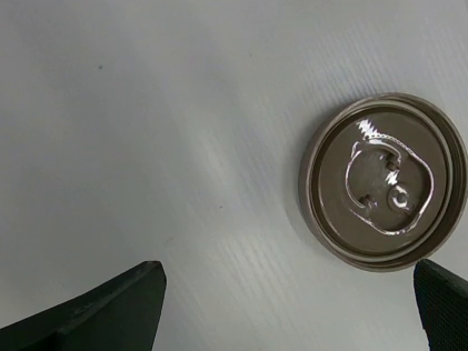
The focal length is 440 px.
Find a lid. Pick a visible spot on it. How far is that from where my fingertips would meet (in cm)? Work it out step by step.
Where the fingertips would meet: at (285, 272), depth ≈ 14.9 cm
Lid: at (384, 168), depth ≈ 29.0 cm
Forward = object depth - fingertip depth = 29.0 - 14.9 = 14.1 cm
Right of the fingertips ≈ 6.7 cm
Down from the fingertips ≈ -5.1 cm
Total distance = sqrt(forward^2 + right^2 + down^2) = sqrt(14.1^2 + 6.7^2 + (-5.1)^2) = 16.4 cm
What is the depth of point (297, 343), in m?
0.30
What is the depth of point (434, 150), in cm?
29.2
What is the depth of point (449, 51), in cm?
29.1
